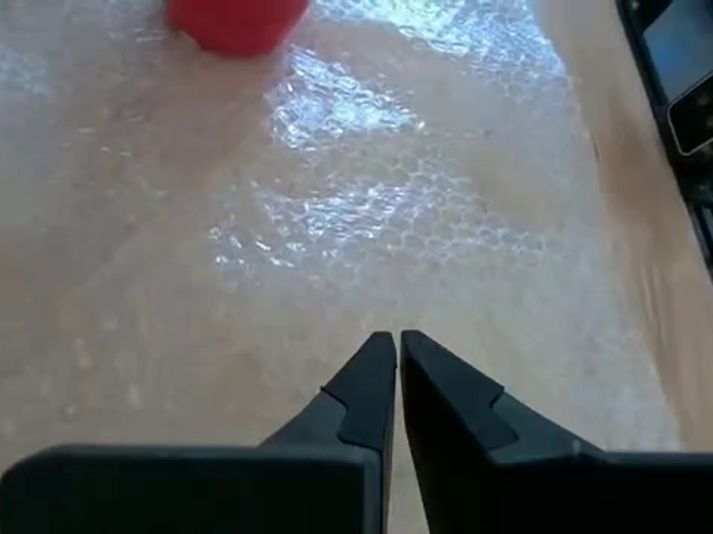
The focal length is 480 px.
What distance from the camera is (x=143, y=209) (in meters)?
0.183

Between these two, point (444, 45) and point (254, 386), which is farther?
point (444, 45)

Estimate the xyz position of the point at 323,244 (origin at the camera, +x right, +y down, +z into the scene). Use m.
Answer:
(-0.014, -0.010, 0.202)

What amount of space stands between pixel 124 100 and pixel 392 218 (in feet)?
0.423

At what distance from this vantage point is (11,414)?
13.7cm

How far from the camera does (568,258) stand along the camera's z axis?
9.48 inches

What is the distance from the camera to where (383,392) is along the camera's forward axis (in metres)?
0.079

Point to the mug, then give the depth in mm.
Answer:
[233, 22], 211 mm

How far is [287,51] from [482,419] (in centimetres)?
23.6

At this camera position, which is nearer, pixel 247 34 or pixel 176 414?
pixel 176 414

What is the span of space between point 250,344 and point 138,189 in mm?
78

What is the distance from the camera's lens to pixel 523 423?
65 mm

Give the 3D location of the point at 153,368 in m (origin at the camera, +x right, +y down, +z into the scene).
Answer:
(-0.067, 0.034, 0.156)

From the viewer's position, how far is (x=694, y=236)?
281 millimetres

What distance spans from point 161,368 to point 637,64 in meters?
0.387

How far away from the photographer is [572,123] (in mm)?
298

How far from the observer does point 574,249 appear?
245mm
